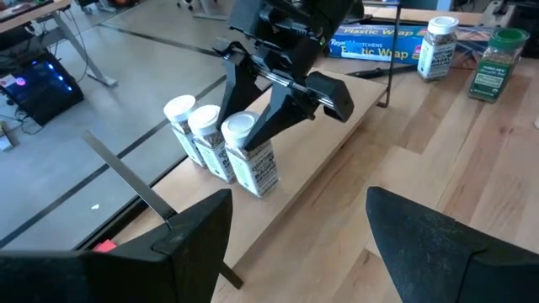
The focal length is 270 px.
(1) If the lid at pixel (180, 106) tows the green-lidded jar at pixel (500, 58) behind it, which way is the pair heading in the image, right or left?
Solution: Left
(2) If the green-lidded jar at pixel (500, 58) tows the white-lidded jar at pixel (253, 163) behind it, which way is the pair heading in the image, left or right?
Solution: Right
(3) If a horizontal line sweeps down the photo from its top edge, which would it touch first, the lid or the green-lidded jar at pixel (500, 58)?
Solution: The green-lidded jar
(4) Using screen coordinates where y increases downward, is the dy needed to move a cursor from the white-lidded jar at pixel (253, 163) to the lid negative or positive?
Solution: Negative
